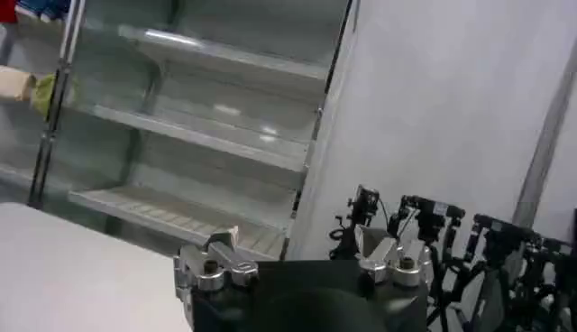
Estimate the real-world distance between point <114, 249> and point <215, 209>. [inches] Approx. 30.6 in
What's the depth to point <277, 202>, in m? Approx. 1.456 m
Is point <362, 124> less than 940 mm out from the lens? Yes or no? No
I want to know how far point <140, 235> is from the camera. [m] Approx. 1.517 m
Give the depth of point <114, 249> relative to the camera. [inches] Approx. 28.0 in
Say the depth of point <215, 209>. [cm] Approx. 148.7 cm
